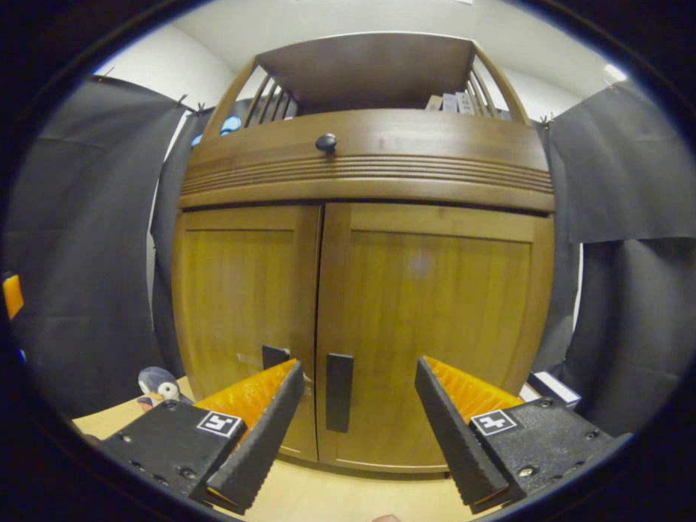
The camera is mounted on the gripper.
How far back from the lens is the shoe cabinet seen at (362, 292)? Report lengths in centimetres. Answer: 27.4
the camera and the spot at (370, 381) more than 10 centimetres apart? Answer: yes
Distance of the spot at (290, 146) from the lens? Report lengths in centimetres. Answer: 28.8
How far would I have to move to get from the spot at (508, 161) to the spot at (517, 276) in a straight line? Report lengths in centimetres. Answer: 16.5
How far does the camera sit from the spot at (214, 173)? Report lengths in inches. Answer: 12.1
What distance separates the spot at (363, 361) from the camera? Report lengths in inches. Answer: 10.9
